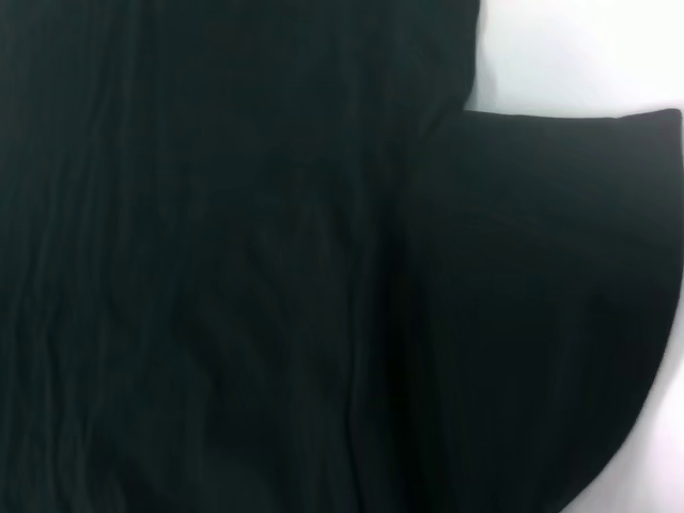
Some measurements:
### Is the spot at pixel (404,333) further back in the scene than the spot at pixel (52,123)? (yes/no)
No.

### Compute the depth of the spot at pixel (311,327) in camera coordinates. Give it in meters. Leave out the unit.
0.266

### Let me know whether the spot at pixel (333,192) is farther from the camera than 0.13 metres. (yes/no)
Yes.

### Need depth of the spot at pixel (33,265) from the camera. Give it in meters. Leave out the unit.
0.397

